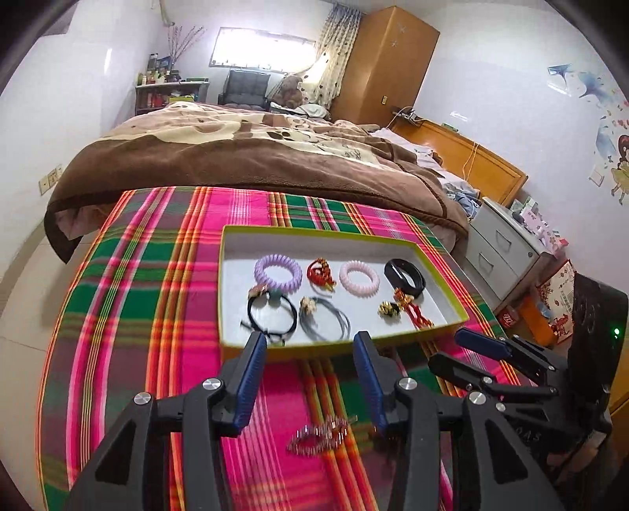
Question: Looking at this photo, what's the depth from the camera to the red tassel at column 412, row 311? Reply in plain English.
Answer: Judging by eye, the red tassel at column 412, row 311 is 27.9 centimeters from the camera.

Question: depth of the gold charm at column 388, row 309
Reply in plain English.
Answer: Looking through the camera, the gold charm at column 388, row 309 is about 25.7 centimeters away.

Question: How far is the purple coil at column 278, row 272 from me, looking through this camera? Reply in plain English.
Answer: Relative to the camera, the purple coil at column 278, row 272 sits at a depth of 26.9 centimeters.

